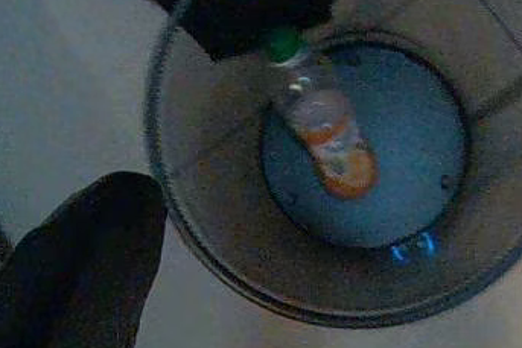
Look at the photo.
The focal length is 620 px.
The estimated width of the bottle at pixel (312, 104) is 55 mm.
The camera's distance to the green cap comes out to 478 mm.
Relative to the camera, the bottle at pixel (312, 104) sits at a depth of 517 mm.
